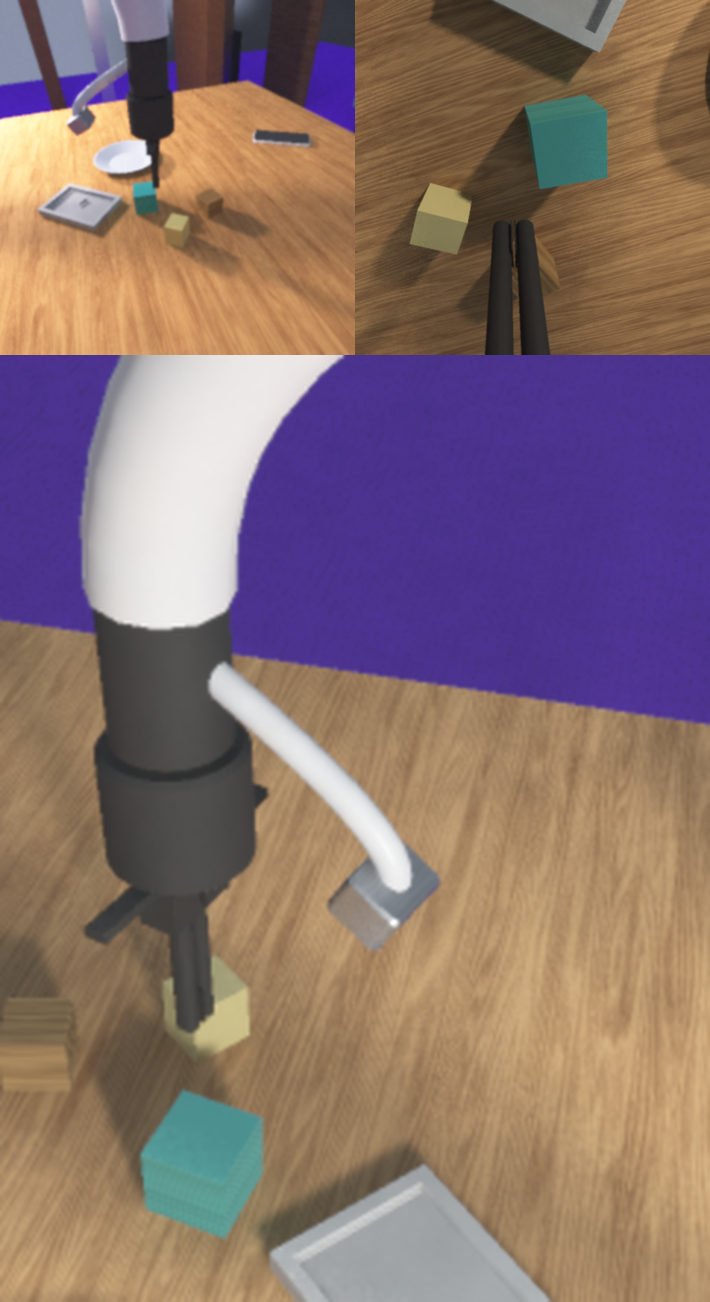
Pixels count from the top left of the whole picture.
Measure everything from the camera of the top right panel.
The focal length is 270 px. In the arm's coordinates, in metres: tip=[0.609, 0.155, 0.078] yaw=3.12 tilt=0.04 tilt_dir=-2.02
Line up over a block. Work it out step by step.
Block: at (441, 219)
Going straight down, the gripper lands at: (509, 165)
Error right in the image ≈ -0.048 m
Error up in the image ≈ -0.020 m
Image right, in the arm's axes = (cos(yaw), sin(yaw)) = (cos(3.12), sin(3.12)) = (-1.000, 0.022)
Image up, in the arm's axes = (-sin(yaw), cos(yaw)) = (-0.022, -1.000)
Move = error right · image right + error up · image up = -0.048 · (-1.000, 0.022) + (-0.020) · (-0.022, -1.000) = (0.048, 0.019) m
Goal = tip + move = (0.609, 0.155) + (0.048, 0.019) = (0.657, 0.174) m
Length of the move = √(0.048² + 0.019²) = 0.052 m
Lined up already (within 0.02 m)? 0.052 ≥ 0.02, so no
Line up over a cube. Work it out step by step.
Cube: at (568, 140)
Going straight down, the gripper lands at: (509, 165)
Error right in the image ≈ 0.034 m
Error up in the image ≈ 0.035 m
Image right, in the arm's axes = (cos(yaw), sin(yaw)) = (cos(3.12), sin(3.12)) = (-1.000, 0.022)
Image up, in the arm's axes = (-sin(yaw), cos(yaw)) = (-0.022, -1.000)
Move = error right · image right + error up · image up = 0.034 · (-1.000, 0.022) + 0.035 · (-0.022, -1.000) = (-0.035, -0.034) m
Goal = tip + move = (0.609, 0.155) + (-0.035, -0.034) = (0.574, 0.121) m
Length of the move = √((-0.035)² + (-0.034)²) = 0.049 m
Lined up already (within 0.02 m)? 0.049 ≥ 0.02, so no
